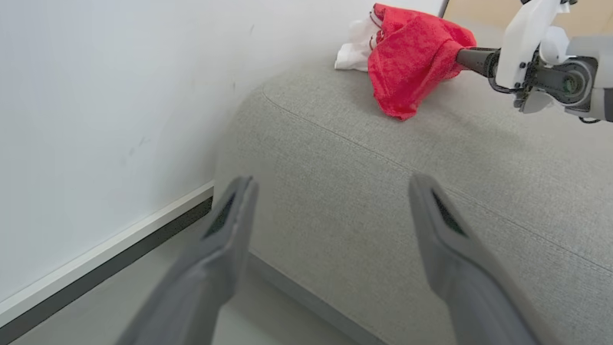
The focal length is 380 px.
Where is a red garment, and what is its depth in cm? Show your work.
Position in the image: (407, 57)
Endpoints: (407, 118), (427, 14)
Apparent size = √((427 − 407)² + (118 − 14)²) = 106 px
Physical size ≈ 12.5 cm
Depth = focal length × physical size / apparent size = 380 × 12.5 / 106 = 44.8 cm
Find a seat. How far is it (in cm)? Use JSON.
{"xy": [522, 210], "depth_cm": 38.1}
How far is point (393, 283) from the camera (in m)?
0.43
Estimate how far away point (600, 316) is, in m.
0.35
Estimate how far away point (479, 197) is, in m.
0.39
